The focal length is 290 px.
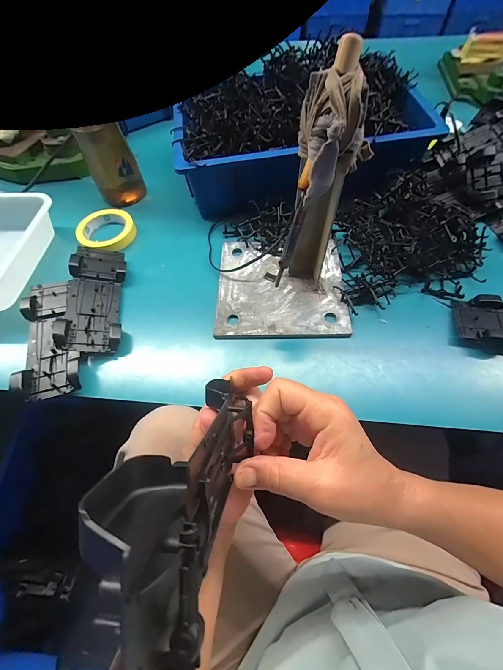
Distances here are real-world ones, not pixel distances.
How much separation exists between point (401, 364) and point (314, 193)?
0.823 ft

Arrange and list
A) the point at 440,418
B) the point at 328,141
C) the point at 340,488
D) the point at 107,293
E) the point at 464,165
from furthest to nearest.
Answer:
the point at 464,165
the point at 107,293
the point at 440,418
the point at 328,141
the point at 340,488

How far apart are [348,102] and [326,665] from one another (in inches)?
16.98

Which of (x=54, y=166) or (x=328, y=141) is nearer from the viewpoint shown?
(x=328, y=141)

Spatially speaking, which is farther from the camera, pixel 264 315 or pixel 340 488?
pixel 264 315

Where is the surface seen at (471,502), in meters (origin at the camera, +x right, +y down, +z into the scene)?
(0.174, 0.132, 0.230)

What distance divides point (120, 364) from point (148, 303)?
4.30 inches

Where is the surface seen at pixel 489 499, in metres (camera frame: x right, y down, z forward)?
(0.197, 0.136, 0.240)

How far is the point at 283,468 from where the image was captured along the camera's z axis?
190 mm

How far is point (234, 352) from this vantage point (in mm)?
406

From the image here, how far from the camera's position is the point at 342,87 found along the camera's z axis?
0.24m

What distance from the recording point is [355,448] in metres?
0.19

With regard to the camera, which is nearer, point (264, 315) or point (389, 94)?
point (264, 315)

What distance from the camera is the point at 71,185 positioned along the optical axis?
636 millimetres

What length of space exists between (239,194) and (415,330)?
0.36 m

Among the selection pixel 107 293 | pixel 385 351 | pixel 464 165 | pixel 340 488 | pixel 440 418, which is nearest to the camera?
pixel 340 488

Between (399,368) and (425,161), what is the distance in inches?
16.43

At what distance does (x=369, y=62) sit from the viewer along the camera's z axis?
1.681ft

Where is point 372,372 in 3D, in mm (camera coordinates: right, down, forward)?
(161, 51, 387)

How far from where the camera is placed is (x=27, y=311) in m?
0.42

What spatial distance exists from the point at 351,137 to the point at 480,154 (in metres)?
0.38

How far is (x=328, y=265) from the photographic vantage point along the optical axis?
1.558ft

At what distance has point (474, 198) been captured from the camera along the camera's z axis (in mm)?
491
